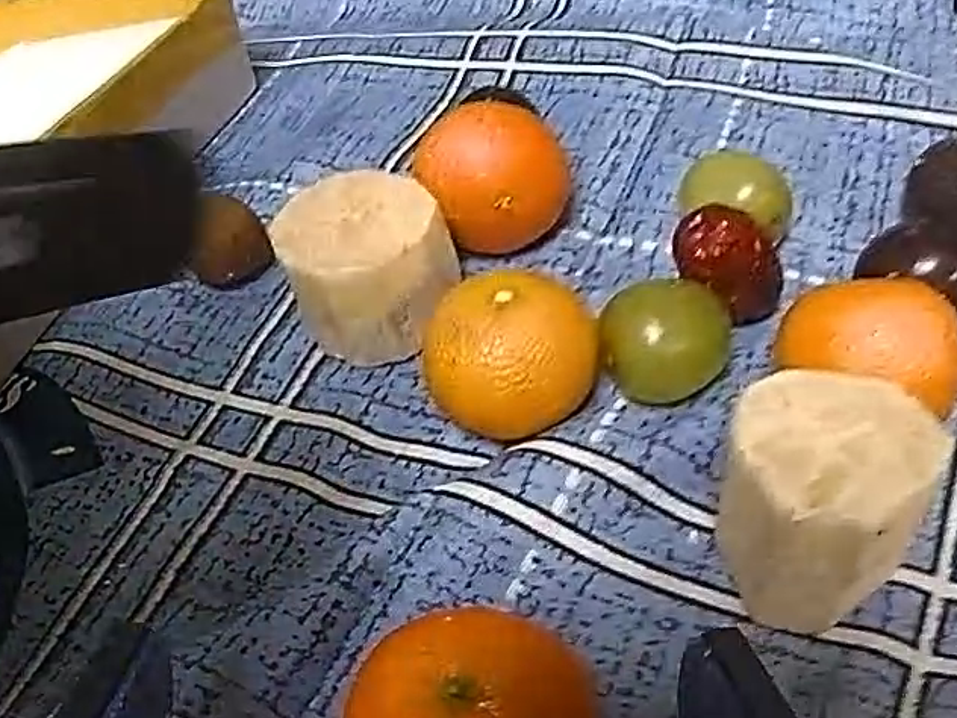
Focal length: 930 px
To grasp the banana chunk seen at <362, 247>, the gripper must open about 3 centimetres.
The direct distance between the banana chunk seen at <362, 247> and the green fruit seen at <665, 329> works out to 6 centimetres.
